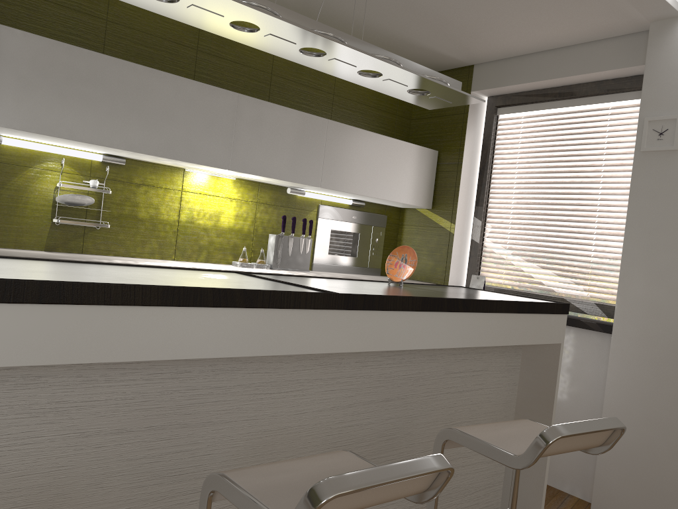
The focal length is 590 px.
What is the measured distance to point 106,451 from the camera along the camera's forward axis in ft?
5.48

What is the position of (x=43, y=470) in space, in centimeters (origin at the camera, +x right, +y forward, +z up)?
(-79, 157, -58)

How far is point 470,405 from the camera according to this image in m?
2.75

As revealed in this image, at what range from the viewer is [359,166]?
3.88 m

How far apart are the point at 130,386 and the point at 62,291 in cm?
45

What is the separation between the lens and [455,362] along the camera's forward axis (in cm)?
265

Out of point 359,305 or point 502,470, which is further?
point 502,470

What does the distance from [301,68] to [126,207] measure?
1503mm

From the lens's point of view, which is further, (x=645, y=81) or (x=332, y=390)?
(x=645, y=81)

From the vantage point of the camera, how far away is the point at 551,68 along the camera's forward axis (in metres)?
3.72

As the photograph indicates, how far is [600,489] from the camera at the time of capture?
10.4ft

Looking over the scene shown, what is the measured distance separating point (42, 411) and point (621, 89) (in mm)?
3462

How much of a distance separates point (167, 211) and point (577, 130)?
1115cm

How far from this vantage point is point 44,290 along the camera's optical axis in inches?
52.6

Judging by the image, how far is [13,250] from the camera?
2803 millimetres

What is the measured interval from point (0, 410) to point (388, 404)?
4.65ft

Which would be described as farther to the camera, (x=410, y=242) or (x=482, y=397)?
(x=410, y=242)

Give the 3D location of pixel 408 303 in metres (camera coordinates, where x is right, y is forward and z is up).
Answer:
(0.25, 2.11, -0.18)

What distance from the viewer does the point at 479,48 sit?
151 inches

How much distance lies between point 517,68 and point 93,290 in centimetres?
334

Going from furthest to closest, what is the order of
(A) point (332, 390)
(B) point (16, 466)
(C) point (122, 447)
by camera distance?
(A) point (332, 390), (C) point (122, 447), (B) point (16, 466)

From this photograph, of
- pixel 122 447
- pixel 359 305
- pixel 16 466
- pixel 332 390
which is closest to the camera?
pixel 16 466

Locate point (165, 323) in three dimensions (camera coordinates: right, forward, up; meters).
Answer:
(-0.45, 1.54, -0.18)
